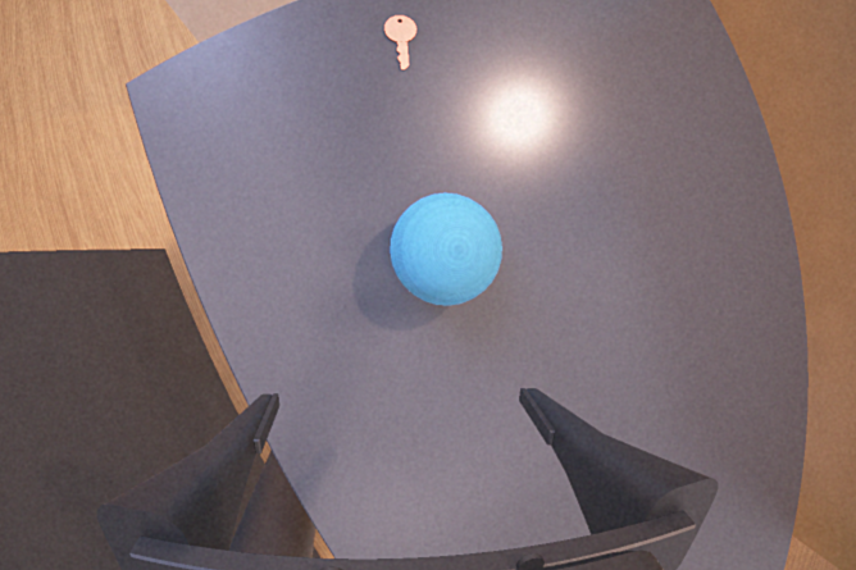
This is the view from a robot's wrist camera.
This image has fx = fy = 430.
1. How far is the ball from the end of the gripper fingers?
3.9 inches
2. up or down in the picture so the gripper points at the key
up
3. To get the tool pointing straight at pixel (x=691, y=54), which way do I go and by how much?
right by 11.2 inches, then up by 8.5 inches
4. How do I get my jaws over to pixel (x=440, y=539)? Need all three directions.
right by 1.9 inches, then down by 7.9 inches, then forward by 4.6 inches
5. What is the current distance between the fingertips and pixel (x=332, y=314)?
5.8 inches
